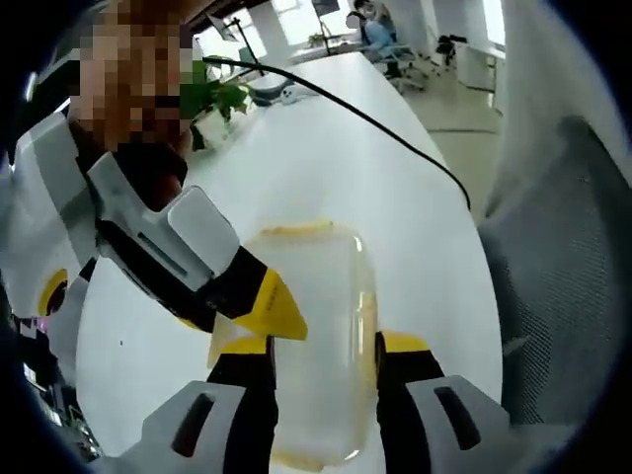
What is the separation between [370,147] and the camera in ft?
1.072

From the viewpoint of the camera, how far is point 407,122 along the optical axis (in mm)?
347

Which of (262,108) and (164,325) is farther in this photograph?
(262,108)

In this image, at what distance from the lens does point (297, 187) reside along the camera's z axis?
0.317 m

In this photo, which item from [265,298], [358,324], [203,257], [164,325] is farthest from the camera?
[164,325]

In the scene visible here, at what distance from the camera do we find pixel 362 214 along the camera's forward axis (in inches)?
10.02

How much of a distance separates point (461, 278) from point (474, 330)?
0.056m

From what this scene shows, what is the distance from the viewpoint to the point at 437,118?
5.396ft

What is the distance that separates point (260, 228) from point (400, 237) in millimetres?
188

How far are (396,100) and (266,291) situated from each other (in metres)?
0.540

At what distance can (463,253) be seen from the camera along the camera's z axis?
0.190 meters

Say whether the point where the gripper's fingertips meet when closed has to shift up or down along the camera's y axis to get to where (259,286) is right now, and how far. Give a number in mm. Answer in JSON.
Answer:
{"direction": "up", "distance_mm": 30}

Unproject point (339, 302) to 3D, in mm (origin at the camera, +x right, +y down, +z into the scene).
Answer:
(18, 64, 202)

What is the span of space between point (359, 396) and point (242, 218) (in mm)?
287

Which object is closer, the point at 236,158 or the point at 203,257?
the point at 203,257

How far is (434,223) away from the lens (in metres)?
0.220

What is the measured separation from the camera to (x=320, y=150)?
0.358 m

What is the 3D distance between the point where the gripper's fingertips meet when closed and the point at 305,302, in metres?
0.090

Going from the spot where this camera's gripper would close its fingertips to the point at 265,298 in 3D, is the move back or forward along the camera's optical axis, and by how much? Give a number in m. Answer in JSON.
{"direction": "back", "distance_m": 0.041}

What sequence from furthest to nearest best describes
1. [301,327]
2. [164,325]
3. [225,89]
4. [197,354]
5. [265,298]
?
1. [225,89]
2. [164,325]
3. [197,354]
4. [301,327]
5. [265,298]

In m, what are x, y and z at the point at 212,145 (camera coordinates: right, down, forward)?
(-0.295, -0.251, 0.477)

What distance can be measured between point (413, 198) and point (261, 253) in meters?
0.206

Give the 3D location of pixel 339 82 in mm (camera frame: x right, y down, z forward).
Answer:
(65, -561, 604)

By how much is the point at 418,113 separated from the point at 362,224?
2238 millimetres

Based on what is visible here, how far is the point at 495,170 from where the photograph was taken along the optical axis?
115.4 cm

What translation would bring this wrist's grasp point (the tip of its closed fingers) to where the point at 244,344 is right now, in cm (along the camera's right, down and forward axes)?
(-3.4, 0.0, -3.8)

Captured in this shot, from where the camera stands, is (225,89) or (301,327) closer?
(301,327)
